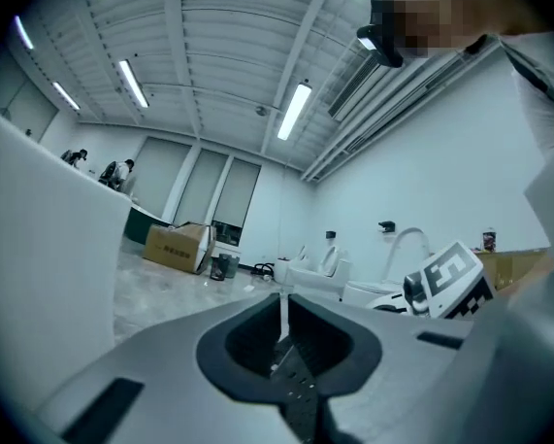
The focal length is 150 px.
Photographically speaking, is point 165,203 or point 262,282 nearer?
point 262,282

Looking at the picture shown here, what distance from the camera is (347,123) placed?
189.8 centimetres

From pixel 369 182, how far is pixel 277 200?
214.6cm

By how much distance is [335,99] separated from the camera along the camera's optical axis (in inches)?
67.16

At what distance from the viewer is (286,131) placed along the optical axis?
238.6cm

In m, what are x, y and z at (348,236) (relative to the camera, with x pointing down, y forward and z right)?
(0.226, 2.113, 1.108)

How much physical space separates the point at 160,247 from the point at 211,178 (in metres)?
2.344

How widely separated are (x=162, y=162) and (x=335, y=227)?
4.375 m

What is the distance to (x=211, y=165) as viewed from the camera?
3.500 m

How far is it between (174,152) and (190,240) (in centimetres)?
305.4

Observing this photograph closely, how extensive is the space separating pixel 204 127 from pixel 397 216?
4.243 meters

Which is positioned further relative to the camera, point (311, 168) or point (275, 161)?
point (275, 161)

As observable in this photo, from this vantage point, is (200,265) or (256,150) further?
(256,150)

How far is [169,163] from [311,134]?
3514mm

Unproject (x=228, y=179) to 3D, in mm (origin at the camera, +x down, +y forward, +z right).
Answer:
(-1081, 3558, -1231)

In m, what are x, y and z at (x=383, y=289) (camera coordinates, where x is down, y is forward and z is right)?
(0.416, 0.733, 0.656)

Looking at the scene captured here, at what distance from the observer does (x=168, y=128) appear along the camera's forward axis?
293.6cm

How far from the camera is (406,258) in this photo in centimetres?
97.7

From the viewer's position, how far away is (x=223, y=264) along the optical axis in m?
1.940

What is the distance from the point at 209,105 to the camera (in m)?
2.391

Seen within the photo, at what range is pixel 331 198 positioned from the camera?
2963 mm
